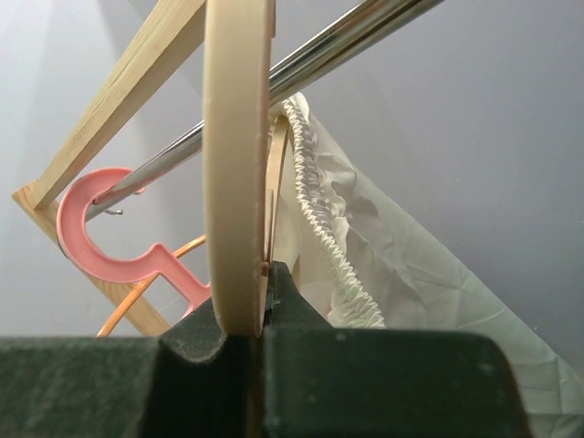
Can you tell how much farther the camera is from the point at column 575, row 315 than from the point at column 580, row 171? Roughly is fine.
That's about 114 millimeters.

What distance separates the point at column 501, row 39 from the camera? Roughly is fine.
I'd estimate 337 millimeters.

Who's closer to the camera, the point at column 393, row 124 or the point at column 227, row 201?
I'd say the point at column 227, row 201.

